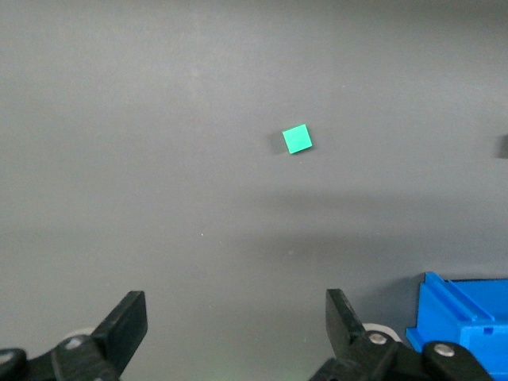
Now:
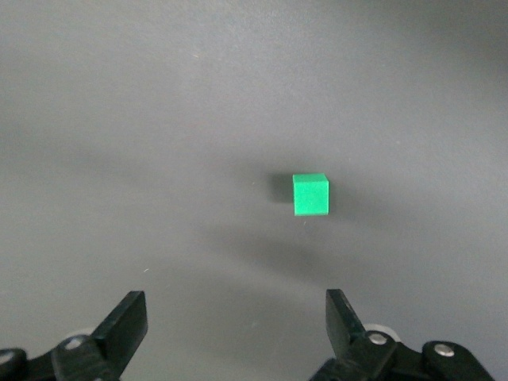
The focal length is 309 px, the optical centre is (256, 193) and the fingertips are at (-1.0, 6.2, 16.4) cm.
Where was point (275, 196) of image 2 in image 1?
[272, 150]
